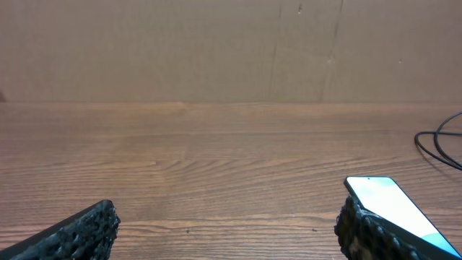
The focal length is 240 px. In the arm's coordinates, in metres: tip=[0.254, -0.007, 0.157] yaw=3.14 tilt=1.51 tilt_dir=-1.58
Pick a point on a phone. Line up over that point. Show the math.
Phone: at (382, 198)
Where the gripper would land: below the image
Offset right in the image ~ 0.225 m
Offset up in the image ~ 0.174 m
Image right, in the arm's axes = (cos(yaw), sin(yaw)) = (cos(3.14), sin(3.14)) = (-1.000, 0.002)
Image up, in the arm's axes = (-sin(yaw), cos(yaw)) = (-0.002, -1.000)
Move = offset right * image right + offset up * image up = 0.225 * (-1.000, 0.002) + 0.174 * (-0.002, -1.000) = (-0.225, -0.174) m
New position = tip + move = (0.254, -0.007) + (-0.225, -0.174) = (0.029, -0.181) m
Distance to move = sqrt((-0.225)**2 + (-0.174)**2) = 0.284 m
Already lined up (within 0.02 m)? 0.284 >= 0.02, so no
